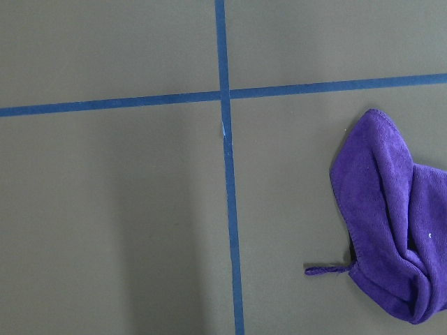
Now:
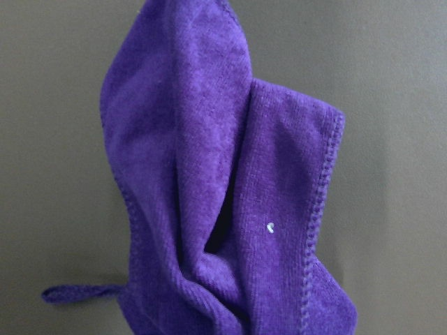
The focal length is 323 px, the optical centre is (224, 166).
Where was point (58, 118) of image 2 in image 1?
[309, 182]
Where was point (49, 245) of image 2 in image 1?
[305, 246]
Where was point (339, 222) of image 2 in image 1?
out of view
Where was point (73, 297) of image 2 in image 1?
[320, 273]
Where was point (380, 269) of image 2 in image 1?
out of view
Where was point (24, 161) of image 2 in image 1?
[293, 205]
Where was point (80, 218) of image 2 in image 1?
[321, 232]
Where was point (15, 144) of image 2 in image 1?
[288, 196]
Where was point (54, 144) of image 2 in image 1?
[307, 196]
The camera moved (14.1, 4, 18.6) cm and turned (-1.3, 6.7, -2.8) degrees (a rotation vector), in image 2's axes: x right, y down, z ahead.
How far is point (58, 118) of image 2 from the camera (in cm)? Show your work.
In image 1: (309, 182)
Lens distortion: small
With the camera's turn undone = (309, 182) rotated by (1.3, -6.7, 2.8) degrees = (269, 177)
Parallax in x = 269 - 58 = 211 px
Pixels from centre = 269 - 224 = 45 px
Depth = (focal length * move right - pixels from centre * move ahead) / parallax = (323 * 14.1 - 45 * 18.6) / 211 = (4554.3 - 837) / 211 = 3717.3 / 211 = 17.6 cm
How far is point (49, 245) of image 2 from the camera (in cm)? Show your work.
In image 1: (305, 246)
Lens distortion: small
With the camera's turn undone = (305, 246) rotated by (1.3, -6.7, 2.8) degrees = (262, 239)
Parallax in x = 262 - 49 = 213 px
Pixels from centre = 262 - 224 = 38 px
Depth = (focal length * move right - pixels from centre * move ahead) / parallax = (323 * 14.1 - 38 * 18.6) / 213 = (4554.3 - 706.8) / 213 = 3847.5 / 213 = 18.1 cm
